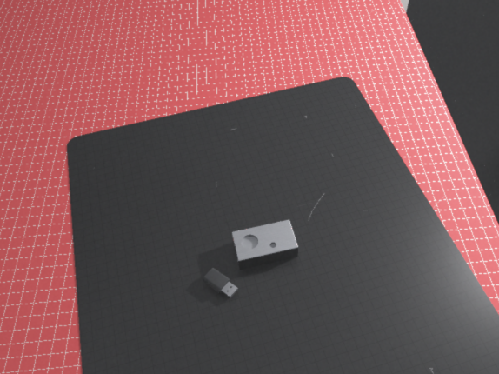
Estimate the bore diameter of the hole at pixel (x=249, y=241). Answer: 2 centimeters
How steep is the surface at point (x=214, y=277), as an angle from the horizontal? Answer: 1 degree
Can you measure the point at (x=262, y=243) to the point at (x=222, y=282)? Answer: 6 centimeters
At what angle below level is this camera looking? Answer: 52 degrees
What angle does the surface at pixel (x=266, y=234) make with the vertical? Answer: 90 degrees
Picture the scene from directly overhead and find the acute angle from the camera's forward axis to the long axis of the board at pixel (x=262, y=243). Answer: 83 degrees
